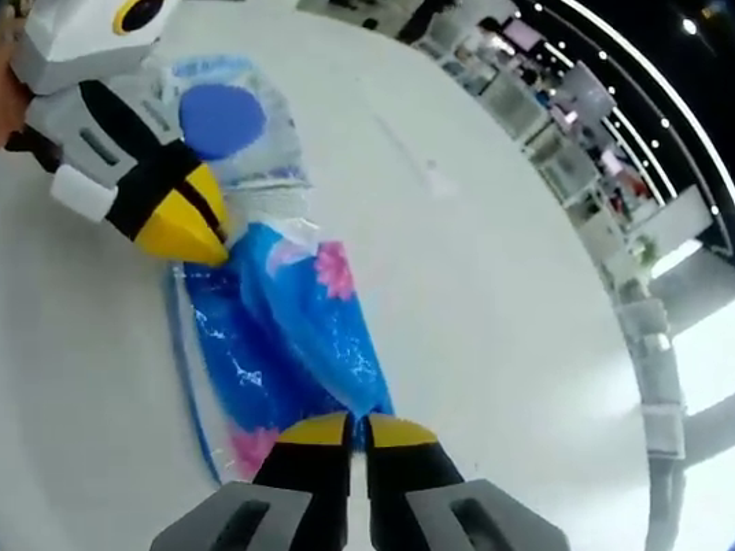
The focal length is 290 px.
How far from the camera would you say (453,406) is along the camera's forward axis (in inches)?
7.43

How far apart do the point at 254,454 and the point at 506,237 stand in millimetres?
368

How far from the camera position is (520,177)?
0.553 m

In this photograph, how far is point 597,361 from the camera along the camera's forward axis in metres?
0.375

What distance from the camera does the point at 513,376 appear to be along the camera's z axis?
23.7cm

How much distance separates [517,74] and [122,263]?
12.531ft

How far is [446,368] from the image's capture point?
0.663 ft

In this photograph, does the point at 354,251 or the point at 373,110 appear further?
the point at 373,110

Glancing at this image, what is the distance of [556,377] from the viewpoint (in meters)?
0.277

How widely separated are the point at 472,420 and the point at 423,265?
0.132 metres

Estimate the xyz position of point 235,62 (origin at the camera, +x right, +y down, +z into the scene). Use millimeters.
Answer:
(-139, -233, 228)

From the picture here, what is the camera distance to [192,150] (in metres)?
0.171

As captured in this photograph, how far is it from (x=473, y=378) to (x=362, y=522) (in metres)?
0.138

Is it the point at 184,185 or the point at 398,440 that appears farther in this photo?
the point at 184,185

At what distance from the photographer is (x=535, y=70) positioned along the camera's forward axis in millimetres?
2409

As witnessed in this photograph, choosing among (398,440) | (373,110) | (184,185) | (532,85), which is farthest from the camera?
(532,85)

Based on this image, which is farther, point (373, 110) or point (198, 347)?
point (373, 110)

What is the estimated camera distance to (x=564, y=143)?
210.1 centimetres

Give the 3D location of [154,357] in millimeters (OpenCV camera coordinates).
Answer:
(-107, 40, 114)

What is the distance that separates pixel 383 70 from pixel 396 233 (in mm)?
453

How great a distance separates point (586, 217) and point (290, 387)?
3029 millimetres

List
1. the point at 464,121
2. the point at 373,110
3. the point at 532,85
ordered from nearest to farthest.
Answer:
1. the point at 373,110
2. the point at 464,121
3. the point at 532,85

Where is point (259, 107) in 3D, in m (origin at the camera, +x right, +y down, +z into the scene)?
(-0.095, -0.154, 0.220)
